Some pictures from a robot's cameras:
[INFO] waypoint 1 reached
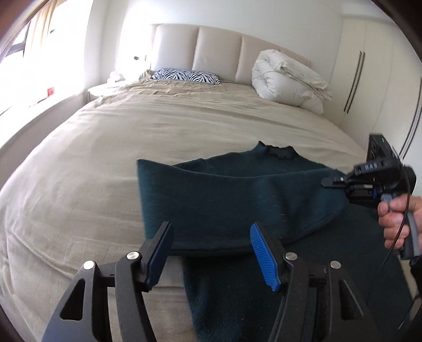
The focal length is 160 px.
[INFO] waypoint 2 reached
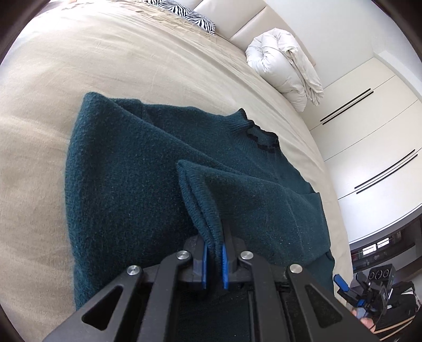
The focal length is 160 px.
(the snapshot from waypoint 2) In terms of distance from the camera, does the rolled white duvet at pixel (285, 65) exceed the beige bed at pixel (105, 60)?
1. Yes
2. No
1
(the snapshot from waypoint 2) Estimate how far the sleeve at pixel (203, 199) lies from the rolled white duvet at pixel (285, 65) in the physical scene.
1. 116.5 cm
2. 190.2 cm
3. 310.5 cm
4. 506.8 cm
1
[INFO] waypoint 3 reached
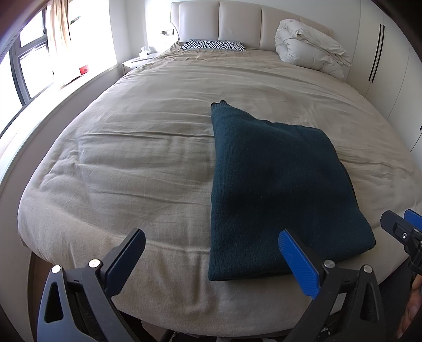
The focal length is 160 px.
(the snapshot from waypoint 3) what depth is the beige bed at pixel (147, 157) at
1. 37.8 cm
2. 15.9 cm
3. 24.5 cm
3
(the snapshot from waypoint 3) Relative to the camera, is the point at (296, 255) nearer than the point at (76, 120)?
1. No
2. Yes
2
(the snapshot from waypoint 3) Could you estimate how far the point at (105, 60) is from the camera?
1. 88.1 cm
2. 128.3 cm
2
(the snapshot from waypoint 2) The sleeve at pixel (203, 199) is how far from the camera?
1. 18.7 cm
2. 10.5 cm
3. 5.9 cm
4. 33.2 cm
2
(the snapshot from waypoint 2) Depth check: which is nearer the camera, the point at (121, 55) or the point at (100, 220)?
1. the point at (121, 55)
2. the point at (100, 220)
2
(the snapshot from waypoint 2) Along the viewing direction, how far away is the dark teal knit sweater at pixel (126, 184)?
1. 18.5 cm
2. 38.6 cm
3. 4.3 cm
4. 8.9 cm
4
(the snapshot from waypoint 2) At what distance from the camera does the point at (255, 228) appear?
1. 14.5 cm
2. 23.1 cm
1
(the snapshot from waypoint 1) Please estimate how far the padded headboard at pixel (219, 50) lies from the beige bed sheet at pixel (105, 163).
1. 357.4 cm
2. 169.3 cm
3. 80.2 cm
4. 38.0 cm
2
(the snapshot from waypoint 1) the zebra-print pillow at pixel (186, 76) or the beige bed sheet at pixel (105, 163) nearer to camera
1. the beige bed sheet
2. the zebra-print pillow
1
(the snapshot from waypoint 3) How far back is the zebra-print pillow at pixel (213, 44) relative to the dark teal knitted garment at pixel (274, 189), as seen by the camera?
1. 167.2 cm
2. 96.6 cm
2
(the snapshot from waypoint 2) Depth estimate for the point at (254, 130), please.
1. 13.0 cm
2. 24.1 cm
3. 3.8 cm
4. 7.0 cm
2
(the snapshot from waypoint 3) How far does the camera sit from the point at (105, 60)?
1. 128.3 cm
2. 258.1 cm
1
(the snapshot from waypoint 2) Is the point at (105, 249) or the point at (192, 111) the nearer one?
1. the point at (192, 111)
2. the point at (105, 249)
2
